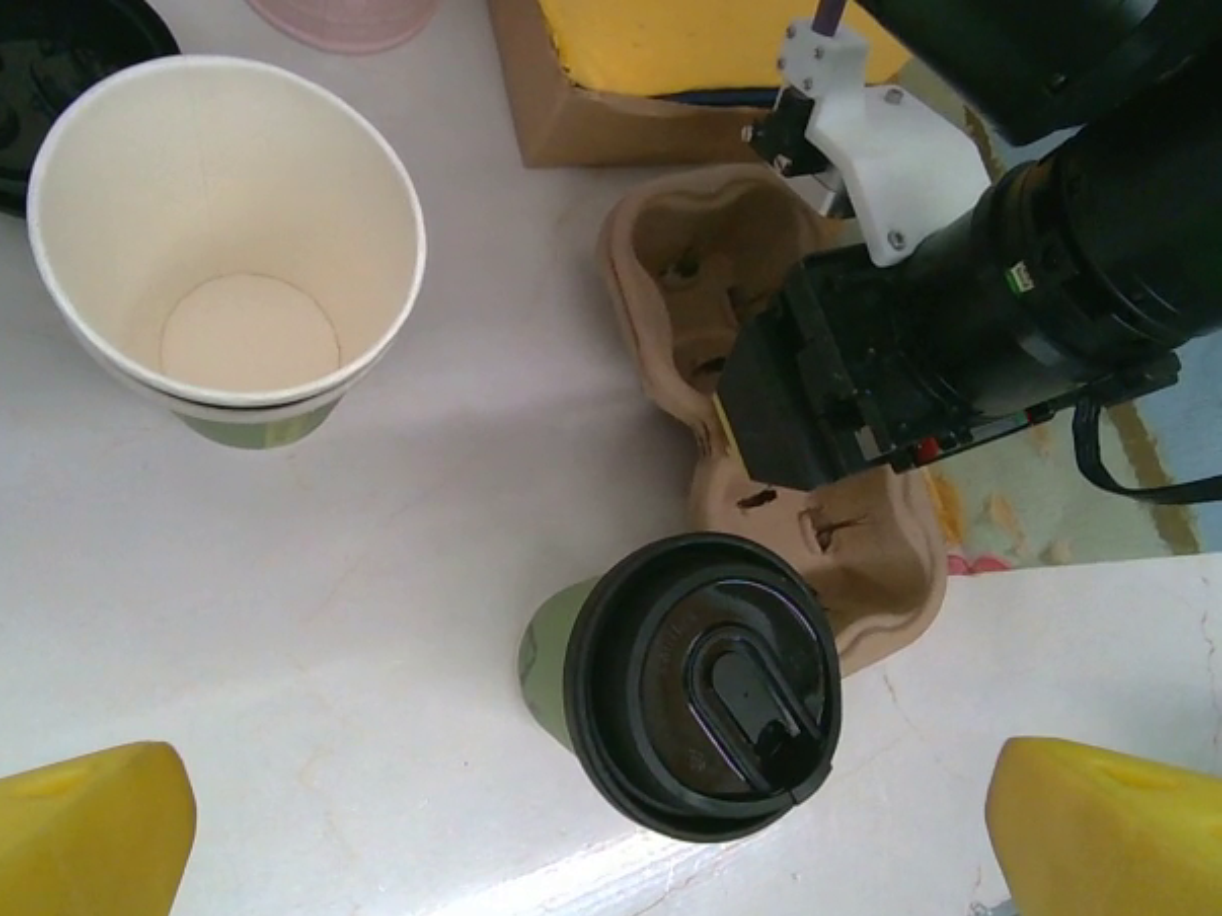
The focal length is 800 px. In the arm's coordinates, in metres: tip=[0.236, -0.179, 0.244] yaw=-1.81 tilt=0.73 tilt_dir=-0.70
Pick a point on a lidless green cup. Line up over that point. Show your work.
Lidless green cup: at (230, 223)
Where the gripper would land: (364, 688)
Gap right in the picture: about -0.055 m
Gap up in the picture: about 0.149 m
Picture right, in the arm's axes = (cos(yaw), sin(yaw)) = (cos(-1.81), sin(-1.81)) = (-0.237, -0.972)
Picture up, in the arm's axes = (-sin(yaw), cos(yaw)) = (0.972, -0.237)
Move = gap right * picture right + gap up * picture up = -0.055 * (-0.237, -0.972) + 0.149 * (0.972, -0.237) = (0.158, 0.018) m
New position = tip + move = (0.236, -0.179) + (0.158, 0.018) = (0.394, -0.161) m
Length of the move = sqrt(0.158^2 + 0.018^2) = 0.159 m
Already lined up (within 0.02 m)? 0.159 >= 0.02, so no
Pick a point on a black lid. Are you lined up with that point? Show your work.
Black lid: at (702, 663)
Where the gripper would land: (364, 688)
Gap right in the picture: about 0.078 m
Gap up in the picture: about 0.010 m
Picture right, in the arm's axes = (cos(yaw), sin(yaw)) = (cos(-1.81), sin(-1.81)) = (-0.237, -0.972)
Picture up, in the arm's axes = (-sin(yaw), cos(yaw)) = (0.972, -0.237)
Move = gap right * picture right + gap up * picture up = 0.078 * (-0.237, -0.972) + 0.010 * (0.972, -0.237) = (-0.009, -0.078) m
New position = tip + move = (0.236, -0.179) + (-0.009, -0.078) = (0.227, -0.257) m
Length of the move = sqrt((-0.009)^2 + (-0.078)^2) = 0.079 m
Lined up (within 0.02 m)? 0.079 >= 0.02, so no
